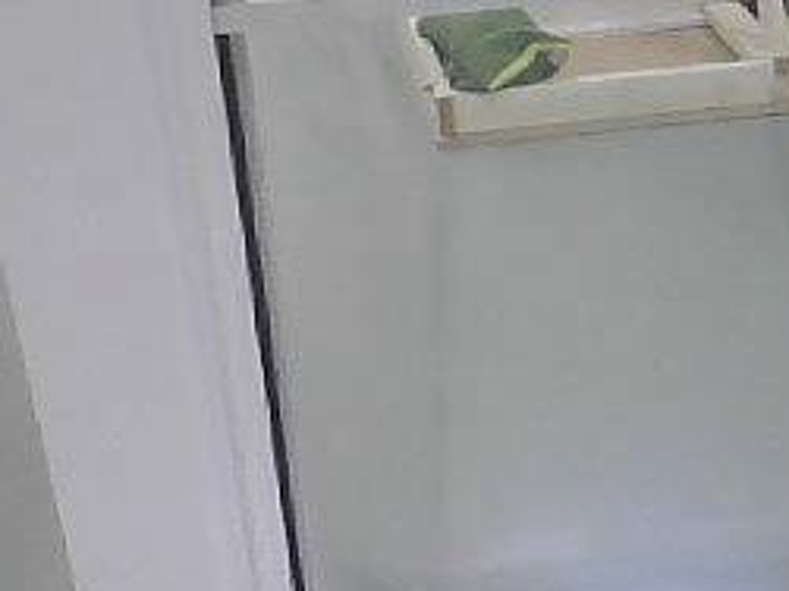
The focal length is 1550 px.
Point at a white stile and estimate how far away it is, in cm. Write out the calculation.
Pixel: (102, 328)
Edges: (9, 282), (242, 248)
Size in pixels = √((242 - 9)² + (282 - 248)²) = 235 px
Actual size ≈ 7.8 cm
Depth = focal length · actual size / size in pixels = 1550 · 7.8 / 235 = 51.4 cm
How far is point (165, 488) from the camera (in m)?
0.561
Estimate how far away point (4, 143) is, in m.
0.493
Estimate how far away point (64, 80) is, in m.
0.483
